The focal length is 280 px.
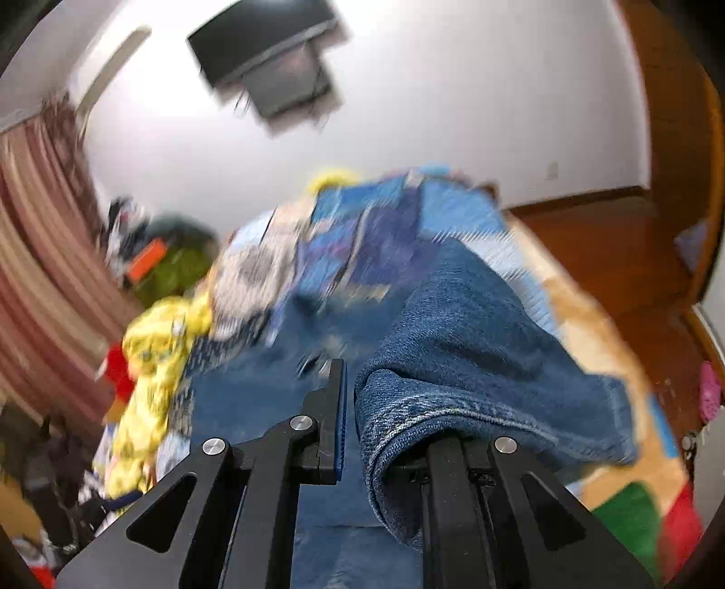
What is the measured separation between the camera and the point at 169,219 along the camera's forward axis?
139.7cm

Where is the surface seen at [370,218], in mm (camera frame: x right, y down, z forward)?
(36, -176, 590)

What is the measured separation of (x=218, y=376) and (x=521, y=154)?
1.629 metres

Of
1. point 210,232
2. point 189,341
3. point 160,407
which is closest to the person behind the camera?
point 160,407

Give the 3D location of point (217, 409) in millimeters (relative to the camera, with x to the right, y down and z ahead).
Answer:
(-212, 170, 375)

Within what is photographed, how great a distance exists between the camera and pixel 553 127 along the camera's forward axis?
1.000 meters

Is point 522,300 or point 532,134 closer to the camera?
point 522,300

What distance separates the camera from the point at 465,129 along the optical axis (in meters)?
1.135

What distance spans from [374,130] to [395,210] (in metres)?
0.886

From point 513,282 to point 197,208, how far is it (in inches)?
72.56

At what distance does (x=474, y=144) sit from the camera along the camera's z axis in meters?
1.183

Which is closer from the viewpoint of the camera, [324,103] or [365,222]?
[365,222]

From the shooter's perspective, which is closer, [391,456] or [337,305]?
[391,456]

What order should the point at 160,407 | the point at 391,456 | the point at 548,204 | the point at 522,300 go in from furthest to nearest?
1. the point at 548,204
2. the point at 160,407
3. the point at 522,300
4. the point at 391,456

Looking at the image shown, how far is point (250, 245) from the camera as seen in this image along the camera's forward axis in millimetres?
716

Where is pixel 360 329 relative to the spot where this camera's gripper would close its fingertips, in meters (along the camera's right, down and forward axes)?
(0.007, 0.002, 0.234)

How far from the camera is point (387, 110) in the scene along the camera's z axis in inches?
44.51

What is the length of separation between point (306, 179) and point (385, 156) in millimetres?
447

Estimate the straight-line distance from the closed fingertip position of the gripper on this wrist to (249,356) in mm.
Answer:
336

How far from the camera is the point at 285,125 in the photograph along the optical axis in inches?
47.98

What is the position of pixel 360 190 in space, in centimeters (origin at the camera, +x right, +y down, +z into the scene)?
(1.9, -29.8, 72.4)

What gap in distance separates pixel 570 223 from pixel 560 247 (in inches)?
10.13

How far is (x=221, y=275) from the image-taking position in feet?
2.253

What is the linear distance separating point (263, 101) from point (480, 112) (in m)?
1.072

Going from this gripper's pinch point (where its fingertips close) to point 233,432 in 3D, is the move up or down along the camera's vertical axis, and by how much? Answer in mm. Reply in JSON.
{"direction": "down", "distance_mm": 149}

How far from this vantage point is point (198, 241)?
1.619m

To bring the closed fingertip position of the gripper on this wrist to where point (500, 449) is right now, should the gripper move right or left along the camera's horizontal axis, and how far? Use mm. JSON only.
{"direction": "right", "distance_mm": 38}
